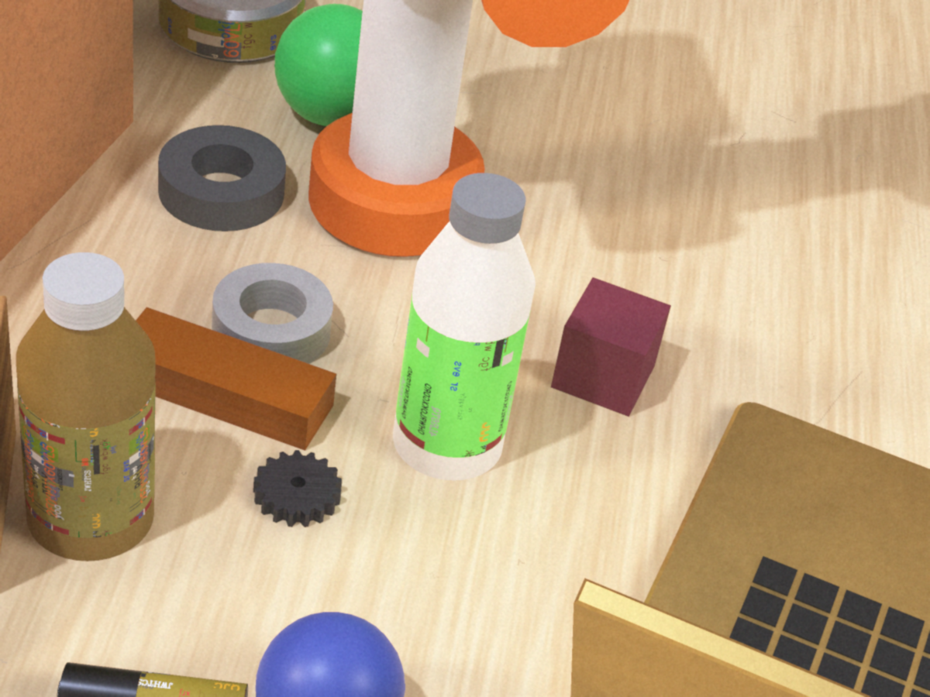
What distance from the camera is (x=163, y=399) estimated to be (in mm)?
804

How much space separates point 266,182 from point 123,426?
0.25 metres

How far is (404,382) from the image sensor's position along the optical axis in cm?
77.2

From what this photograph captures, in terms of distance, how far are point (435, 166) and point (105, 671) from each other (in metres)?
0.33

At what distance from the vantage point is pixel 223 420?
79.9 centimetres

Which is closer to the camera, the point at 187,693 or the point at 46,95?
the point at 187,693

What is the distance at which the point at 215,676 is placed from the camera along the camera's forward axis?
2.285 feet

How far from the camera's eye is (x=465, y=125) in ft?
3.25

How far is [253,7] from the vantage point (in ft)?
3.25

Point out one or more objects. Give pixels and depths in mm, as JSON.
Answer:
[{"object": "block", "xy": [610, 346], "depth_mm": 812}]

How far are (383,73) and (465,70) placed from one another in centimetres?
19.3

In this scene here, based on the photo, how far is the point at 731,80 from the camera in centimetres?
106.0

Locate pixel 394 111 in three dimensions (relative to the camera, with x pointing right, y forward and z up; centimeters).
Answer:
(-3.4, 85.7, 11.6)

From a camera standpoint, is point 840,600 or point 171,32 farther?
point 171,32

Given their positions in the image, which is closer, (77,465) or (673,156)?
(77,465)

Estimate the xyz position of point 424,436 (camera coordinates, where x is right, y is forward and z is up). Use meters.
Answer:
(-0.018, 0.776, -0.039)

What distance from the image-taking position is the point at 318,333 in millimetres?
825

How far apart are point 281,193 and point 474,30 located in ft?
0.71
